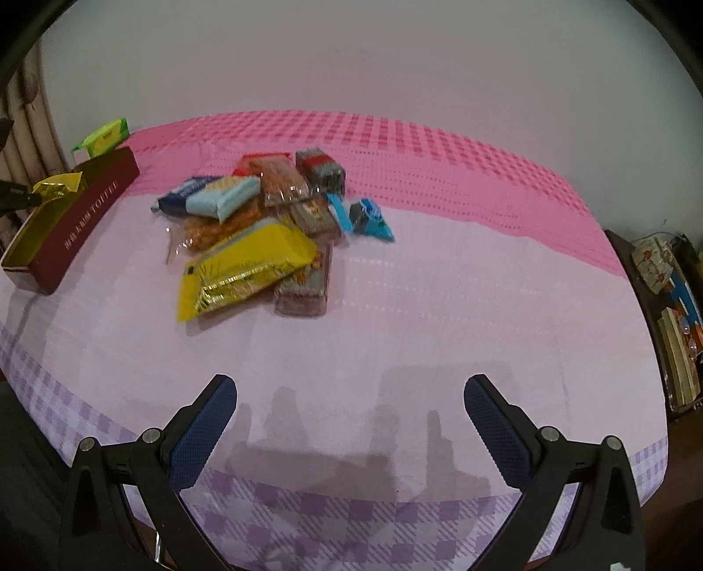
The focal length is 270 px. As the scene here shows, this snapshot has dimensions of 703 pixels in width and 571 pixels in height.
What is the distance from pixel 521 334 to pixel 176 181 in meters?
0.406

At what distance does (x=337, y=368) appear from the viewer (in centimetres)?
15.6

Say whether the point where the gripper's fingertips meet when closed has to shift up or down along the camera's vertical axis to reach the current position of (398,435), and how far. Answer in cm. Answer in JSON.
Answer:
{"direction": "down", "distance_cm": 3.9}

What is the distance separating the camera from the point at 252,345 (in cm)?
15.8

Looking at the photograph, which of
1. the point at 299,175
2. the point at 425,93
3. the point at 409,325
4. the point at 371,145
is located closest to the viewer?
the point at 409,325

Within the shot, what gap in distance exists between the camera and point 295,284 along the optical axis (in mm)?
169

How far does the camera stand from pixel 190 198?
7.86 inches

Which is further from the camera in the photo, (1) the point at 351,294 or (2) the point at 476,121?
(2) the point at 476,121

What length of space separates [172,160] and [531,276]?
1.601 ft

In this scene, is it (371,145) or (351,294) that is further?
(371,145)

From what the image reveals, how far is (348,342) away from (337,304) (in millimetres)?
29

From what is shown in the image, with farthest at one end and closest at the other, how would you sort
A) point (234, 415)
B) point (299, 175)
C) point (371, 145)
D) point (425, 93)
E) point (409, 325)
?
point (425, 93) > point (371, 145) > point (299, 175) > point (409, 325) > point (234, 415)

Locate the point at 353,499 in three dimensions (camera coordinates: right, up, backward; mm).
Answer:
(0, -105, -113)

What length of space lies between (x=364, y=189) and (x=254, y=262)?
0.496ft

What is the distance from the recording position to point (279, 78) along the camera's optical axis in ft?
1.199

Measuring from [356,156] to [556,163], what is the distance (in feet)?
1.504

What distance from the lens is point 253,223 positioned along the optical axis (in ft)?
0.675

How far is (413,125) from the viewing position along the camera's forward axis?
0.405 m

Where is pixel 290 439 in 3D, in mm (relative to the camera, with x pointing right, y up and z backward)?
(-34, -76, -129)

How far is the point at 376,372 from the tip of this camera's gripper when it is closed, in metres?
0.030

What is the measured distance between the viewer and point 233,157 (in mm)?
297

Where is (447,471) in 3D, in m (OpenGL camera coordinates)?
(0.053, -0.097, -0.123)

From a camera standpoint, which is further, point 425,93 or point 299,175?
point 425,93

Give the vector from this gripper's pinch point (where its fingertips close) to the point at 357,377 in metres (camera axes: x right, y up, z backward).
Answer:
(0.001, -0.009, -0.024)

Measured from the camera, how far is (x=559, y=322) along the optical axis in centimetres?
19.0

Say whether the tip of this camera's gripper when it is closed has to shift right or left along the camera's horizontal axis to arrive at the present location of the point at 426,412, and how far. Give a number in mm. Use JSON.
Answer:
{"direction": "right", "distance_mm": 41}

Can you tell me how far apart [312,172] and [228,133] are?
26.5 centimetres
